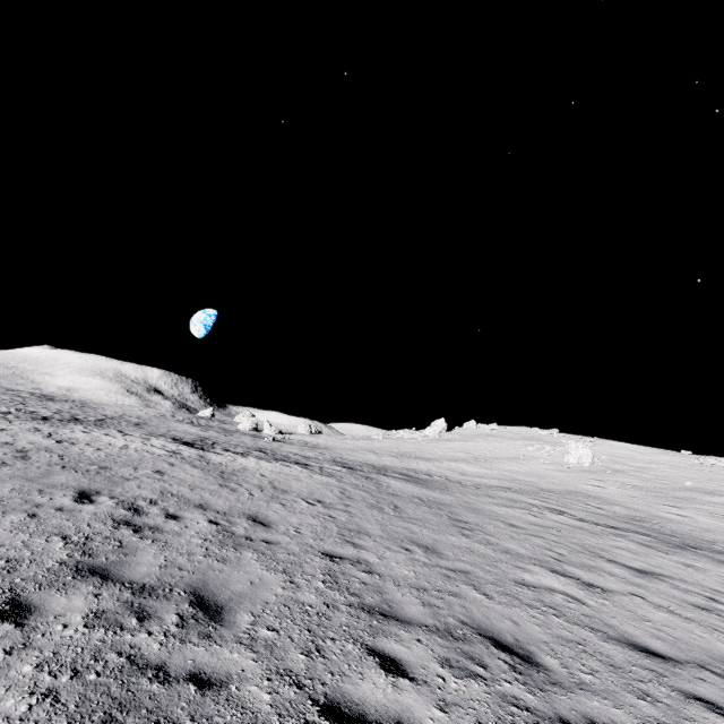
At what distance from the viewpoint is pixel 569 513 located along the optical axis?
1770 cm

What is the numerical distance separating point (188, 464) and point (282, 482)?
3.98 meters

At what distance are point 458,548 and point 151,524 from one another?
7288 millimetres

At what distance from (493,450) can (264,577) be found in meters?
42.4

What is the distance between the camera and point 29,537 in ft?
18.7

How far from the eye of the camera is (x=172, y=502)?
900cm

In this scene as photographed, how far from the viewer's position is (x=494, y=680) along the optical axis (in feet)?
13.9

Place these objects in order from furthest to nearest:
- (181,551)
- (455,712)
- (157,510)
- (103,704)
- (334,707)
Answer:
1. (157,510)
2. (181,551)
3. (455,712)
4. (334,707)
5. (103,704)

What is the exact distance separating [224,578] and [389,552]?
12.8ft

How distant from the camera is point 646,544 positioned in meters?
13.3

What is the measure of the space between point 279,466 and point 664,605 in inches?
601

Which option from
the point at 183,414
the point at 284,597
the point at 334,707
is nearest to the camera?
the point at 334,707

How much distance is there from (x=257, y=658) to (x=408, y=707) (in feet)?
5.33

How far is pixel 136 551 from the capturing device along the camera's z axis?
19.4ft

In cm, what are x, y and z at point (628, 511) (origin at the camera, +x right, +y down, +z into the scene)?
(1470, 827, 1997)

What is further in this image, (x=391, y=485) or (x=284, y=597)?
(x=391, y=485)

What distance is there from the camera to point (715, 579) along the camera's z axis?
1033 centimetres

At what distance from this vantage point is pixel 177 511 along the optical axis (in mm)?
8344

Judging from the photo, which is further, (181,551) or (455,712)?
(181,551)

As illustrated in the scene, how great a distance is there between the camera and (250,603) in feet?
16.2

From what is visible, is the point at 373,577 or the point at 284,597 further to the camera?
the point at 373,577

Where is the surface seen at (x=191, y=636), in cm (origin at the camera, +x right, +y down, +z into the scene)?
(-190, 306, 404)

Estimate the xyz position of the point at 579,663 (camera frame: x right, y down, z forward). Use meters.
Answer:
(2.97, 4.12, 4.94)
